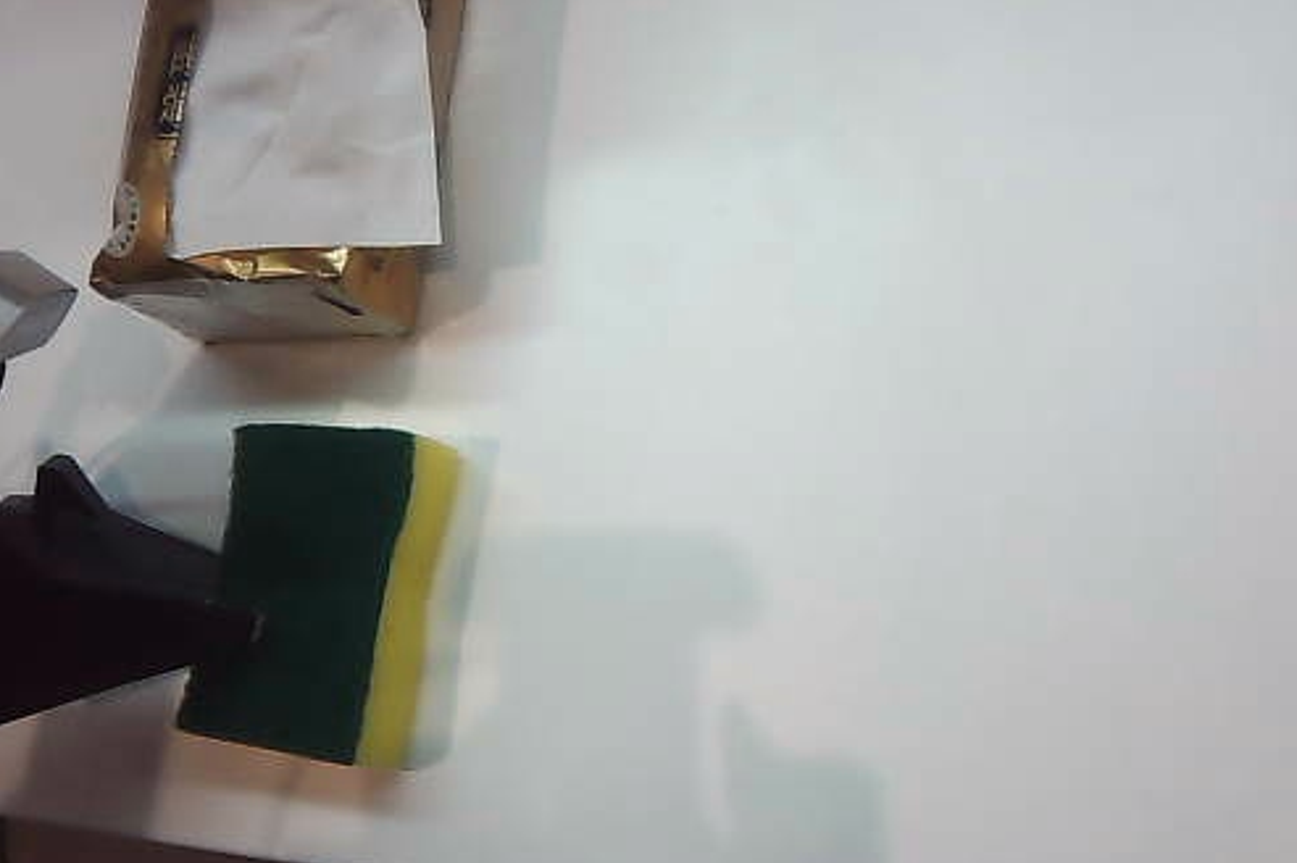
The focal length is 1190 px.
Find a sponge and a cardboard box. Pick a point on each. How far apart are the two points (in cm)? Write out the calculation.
Sponge: at (338, 509), depth ≈ 37.8 cm
Cardboard box: at (285, 290), depth ≈ 38.0 cm
Gap across the image ≈ 7.1 cm
Depth gap = 38.0 - 37.8 = 0.2 cm
Straight-line distance = sqrt(gap across the image^2 + depth gap^2) = sqrt(7.1^2 + 0.2^2) = 7.1 cm
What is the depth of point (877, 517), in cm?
33.2
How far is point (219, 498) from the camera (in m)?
0.434
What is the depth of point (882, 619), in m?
0.326
